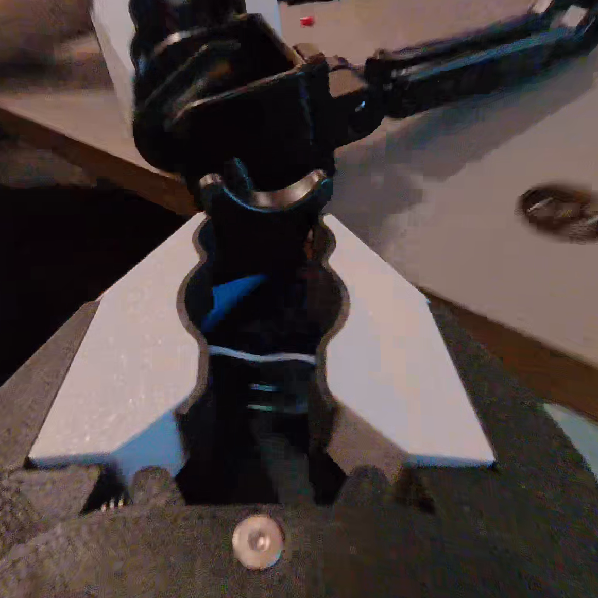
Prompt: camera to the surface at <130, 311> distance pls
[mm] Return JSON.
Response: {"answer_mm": 88}

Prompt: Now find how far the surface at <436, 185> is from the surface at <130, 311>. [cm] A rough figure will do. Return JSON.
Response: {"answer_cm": 15}

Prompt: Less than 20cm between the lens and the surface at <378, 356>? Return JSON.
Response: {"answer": true}

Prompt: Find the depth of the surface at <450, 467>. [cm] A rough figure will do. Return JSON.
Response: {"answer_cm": 7}

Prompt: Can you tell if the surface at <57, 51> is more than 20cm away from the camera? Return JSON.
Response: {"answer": true}

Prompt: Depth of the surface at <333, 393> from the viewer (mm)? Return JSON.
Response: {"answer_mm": 75}

